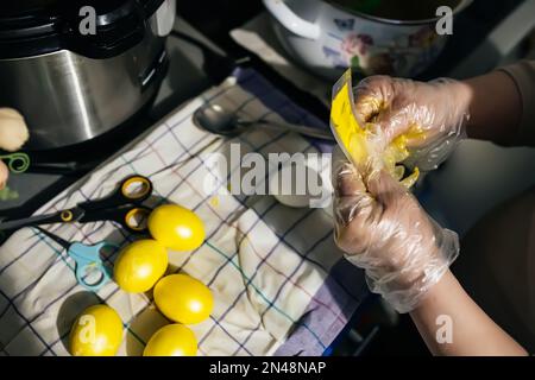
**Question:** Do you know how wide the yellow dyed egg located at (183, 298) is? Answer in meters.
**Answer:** 0.044 meters.

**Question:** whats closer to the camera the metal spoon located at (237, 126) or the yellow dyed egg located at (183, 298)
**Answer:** The yellow dyed egg.

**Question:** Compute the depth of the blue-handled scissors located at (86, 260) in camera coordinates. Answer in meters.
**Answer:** 0.775 meters.

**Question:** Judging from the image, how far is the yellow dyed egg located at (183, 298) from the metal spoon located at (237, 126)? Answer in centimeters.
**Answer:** 22.3 centimeters.

